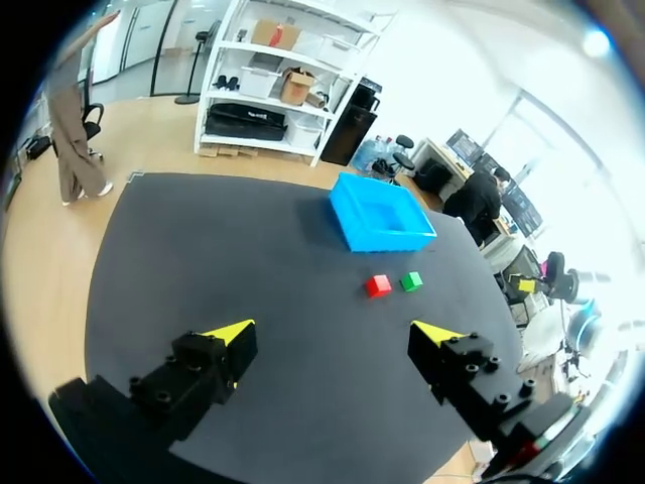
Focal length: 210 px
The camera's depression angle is 44°.
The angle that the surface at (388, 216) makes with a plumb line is 88°.
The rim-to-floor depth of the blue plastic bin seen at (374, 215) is 0.065 meters.
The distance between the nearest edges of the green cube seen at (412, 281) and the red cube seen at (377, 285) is 0.064 meters.
